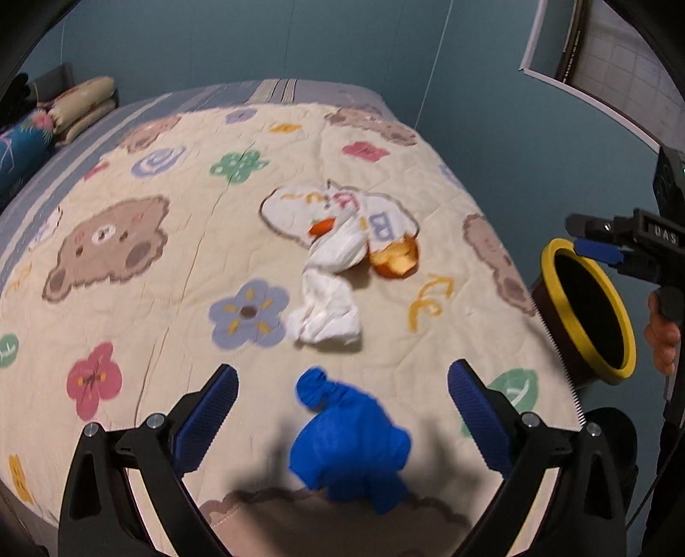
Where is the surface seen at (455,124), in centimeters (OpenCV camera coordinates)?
(55.3, -81.7, 100.8)

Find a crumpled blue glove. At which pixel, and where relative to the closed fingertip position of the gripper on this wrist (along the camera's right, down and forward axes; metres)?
(349, 446), offset (0.004, 0.057, 0.006)

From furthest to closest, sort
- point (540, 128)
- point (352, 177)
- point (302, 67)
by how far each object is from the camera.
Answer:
point (302, 67) → point (540, 128) → point (352, 177)

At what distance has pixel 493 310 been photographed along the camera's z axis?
25.5 cm

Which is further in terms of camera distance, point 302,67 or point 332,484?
point 302,67

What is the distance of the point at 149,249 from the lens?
25.3 cm

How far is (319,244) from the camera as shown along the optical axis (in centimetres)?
24.4

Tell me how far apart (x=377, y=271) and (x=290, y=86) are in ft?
4.051

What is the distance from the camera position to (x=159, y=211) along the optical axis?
0.293m

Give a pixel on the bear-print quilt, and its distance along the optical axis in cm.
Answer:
(180,266), 24.7 cm

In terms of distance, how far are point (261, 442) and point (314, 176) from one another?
351mm

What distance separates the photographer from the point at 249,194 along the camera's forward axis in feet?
1.074

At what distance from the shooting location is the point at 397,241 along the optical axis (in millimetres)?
306

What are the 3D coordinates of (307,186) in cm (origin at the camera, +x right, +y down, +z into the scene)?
(-5.0, -15.0, 35.1)

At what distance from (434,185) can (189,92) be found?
147.1cm

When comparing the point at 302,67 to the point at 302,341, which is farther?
the point at 302,67

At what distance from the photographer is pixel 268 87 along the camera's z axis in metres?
0.964

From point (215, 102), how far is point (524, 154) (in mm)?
1175

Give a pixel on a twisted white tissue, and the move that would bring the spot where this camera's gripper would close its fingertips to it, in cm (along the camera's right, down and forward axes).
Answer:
(330, 283), offset (-1.0, -4.2, 9.1)

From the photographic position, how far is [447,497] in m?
0.140
